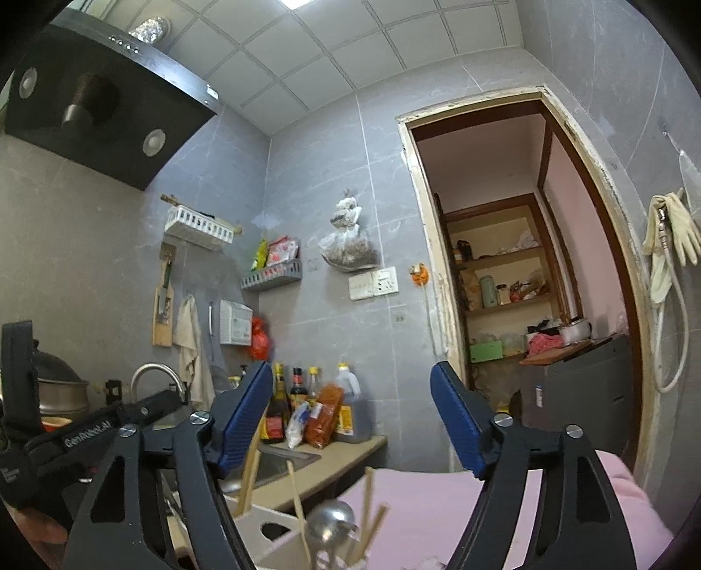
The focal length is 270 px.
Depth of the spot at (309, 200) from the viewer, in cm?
113.2
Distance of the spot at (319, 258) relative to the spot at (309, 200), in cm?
29.8
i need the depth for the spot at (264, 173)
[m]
1.324
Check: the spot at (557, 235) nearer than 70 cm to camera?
no
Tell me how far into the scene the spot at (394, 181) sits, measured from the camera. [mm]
951
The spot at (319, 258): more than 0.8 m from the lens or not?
yes
